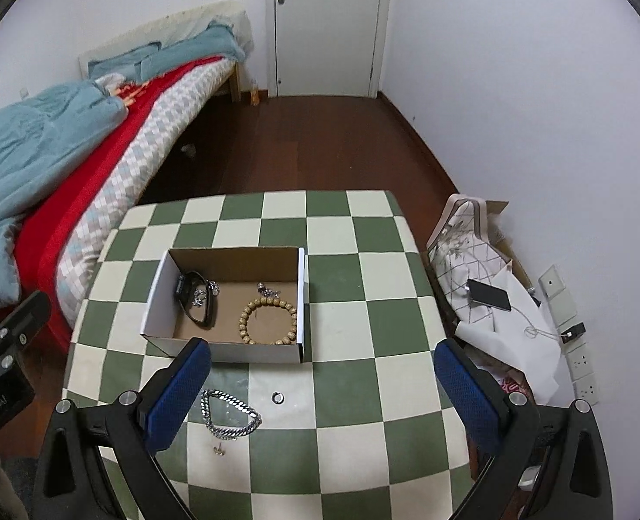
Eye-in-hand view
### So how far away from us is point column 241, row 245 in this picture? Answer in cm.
40.0 cm

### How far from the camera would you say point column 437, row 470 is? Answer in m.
0.213 m

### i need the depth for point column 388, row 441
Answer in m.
0.241 m

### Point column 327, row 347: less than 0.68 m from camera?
yes

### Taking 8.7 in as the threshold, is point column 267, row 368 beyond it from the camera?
yes

